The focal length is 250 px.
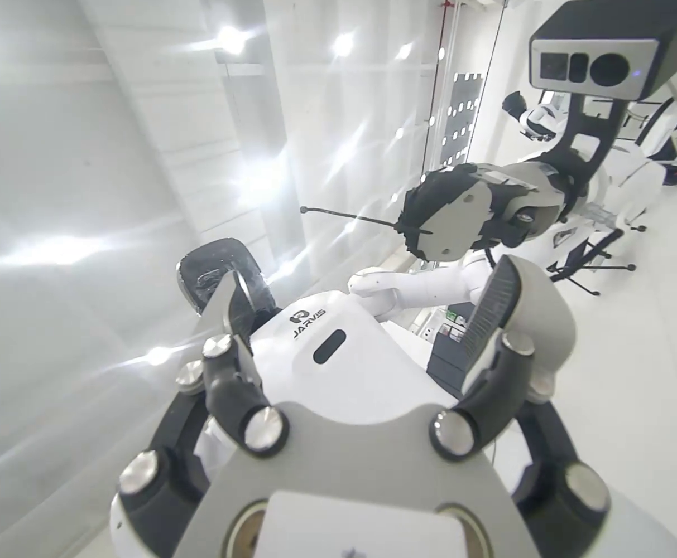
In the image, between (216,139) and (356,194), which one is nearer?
(216,139)

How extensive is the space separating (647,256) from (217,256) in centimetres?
304.6

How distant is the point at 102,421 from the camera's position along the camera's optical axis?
4.898 meters

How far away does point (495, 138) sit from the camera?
6530mm

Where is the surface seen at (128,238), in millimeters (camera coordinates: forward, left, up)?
(4254, 3300, 686)

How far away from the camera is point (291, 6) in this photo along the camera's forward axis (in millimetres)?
4124

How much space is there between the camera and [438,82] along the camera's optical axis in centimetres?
684.8

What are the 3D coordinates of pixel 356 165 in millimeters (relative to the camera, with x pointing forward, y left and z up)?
(6216, -507, 2987)

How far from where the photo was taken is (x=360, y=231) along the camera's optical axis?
711.7cm

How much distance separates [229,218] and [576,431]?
565.2cm

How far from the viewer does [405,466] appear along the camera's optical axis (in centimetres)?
5.6

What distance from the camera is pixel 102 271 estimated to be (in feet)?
13.774

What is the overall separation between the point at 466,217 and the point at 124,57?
17.785ft

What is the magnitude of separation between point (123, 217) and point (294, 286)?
3467 millimetres

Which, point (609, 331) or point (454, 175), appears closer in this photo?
point (454, 175)

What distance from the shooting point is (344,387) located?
1.245ft

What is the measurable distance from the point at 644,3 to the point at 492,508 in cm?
20.6

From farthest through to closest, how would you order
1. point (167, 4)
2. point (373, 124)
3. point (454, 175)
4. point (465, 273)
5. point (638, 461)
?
point (373, 124), point (167, 4), point (638, 461), point (465, 273), point (454, 175)

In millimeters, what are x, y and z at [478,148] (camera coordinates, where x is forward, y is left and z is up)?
(6927, -4358, 4058)

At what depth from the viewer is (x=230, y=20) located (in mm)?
3875

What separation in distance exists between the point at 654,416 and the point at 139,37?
256.11 inches

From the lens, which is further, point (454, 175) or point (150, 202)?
point (150, 202)

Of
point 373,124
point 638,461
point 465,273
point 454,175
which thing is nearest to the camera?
point 454,175
